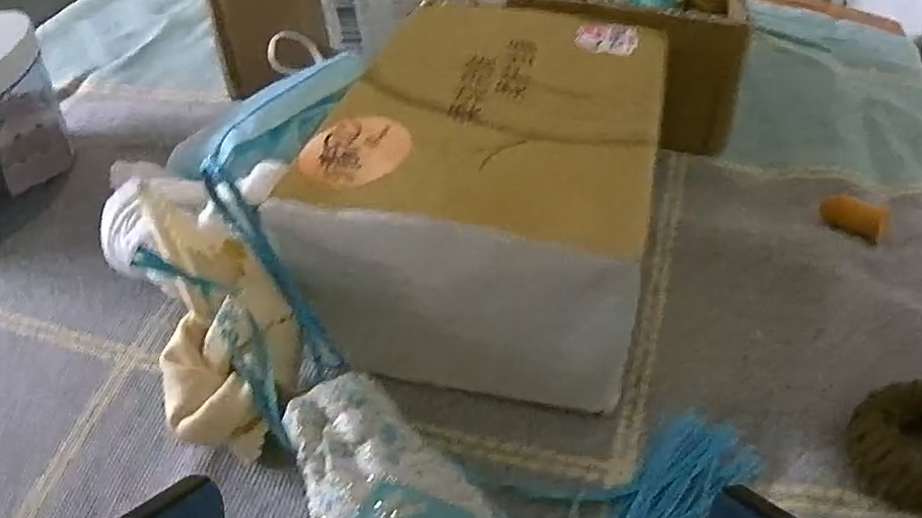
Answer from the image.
The cardboard box at pixel (464, 219) appears at a camera distance of 17.5 centimetres.
Relative to the camera, the blue tassel at pixel (695, 457) sits at a depth of 19.0 centimetres.
Between the cardboard box at pixel (464, 219) and the blue tassel at pixel (695, 457), the distance is 8.6 centimetres.
